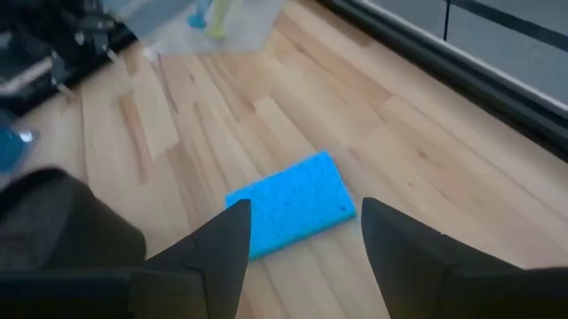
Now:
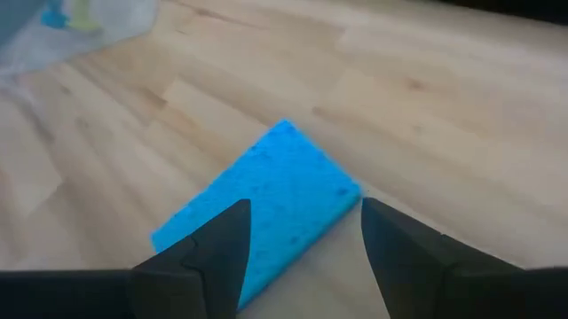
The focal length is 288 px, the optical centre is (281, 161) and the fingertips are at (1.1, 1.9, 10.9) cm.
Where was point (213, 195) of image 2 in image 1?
[267, 184]
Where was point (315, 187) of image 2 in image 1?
[329, 200]
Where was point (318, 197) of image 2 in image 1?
[328, 206]
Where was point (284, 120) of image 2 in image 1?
[326, 151]
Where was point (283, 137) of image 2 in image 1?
[321, 162]
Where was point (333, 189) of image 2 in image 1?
[338, 205]
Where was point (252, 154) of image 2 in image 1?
[299, 167]
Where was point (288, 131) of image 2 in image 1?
[326, 159]
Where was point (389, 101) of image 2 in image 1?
[400, 159]
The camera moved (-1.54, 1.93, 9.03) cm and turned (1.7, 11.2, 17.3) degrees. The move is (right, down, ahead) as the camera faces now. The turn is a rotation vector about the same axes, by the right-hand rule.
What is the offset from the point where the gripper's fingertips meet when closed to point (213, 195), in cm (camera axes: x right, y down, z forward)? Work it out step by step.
Same point in image 1: (267, 184)
Lens distortion: small
Without the rotation = (267, 184) rotated by (-1.7, -11.2, -17.3) degrees = (219, 205)
Shift in y = 205 - 195 = 10 px
Pixels from centre = 205 - 161 = 44 px
Depth = (focal length * move down - pixels from centre * move ahead) / shift = (288 * 1.93 - 44 * 9.03) / 10 = (555.84 - 397.32) / 10 = 158.52 / 10 = 15.9 cm
Right of the camera = (x - centre x) * depth / focal length = (213 - 281) * 15.9 / 288 = -3.8 cm
Down from the camera = (y - centre y) * depth / focal length = (195 - 161) * 15.9 / 288 = 1.9 cm
Offset = (right, down, depth) - fingertips = (-3.8, 1.9, 15.9) - (1.1, 1.9, 10.9) = (-4.9, 0.0, 5.0) cm
Would the fingertips close on that exact spot? no
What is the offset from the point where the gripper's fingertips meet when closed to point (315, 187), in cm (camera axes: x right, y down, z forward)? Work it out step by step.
Same point in image 1: (329, 200)
Lens distortion: small
Without the rotation = (329, 200) rotated by (-1.7, -11.2, -17.3) degrees = (284, 200)
Shift in x = 284 - 315 = -31 px
Pixels from centre = 284 - 281 = 3 px
Depth = (focal length * move right - pixels from centre * move ahead) / shift = (288 * (-1.54) - 3 * 9.03) / (-31) = (-443.52 - 27.09) / (-31) = -470.61 / (-31) = 15.2 cm
Right of the camera = (x - centre x) * depth / focal length = (315 - 281) * 15.2 / 288 = 1.8 cm
Down from the camera = (y - centre y) * depth / focal length = (187 - 161) * 15.2 / 288 = 1.4 cm
Offset = (right, down, depth) - fingertips = (1.8, 1.4, 15.2) - (1.1, 1.9, 10.9) = (0.7, -0.5, 4.3) cm
Would the fingertips close on that exact spot? no
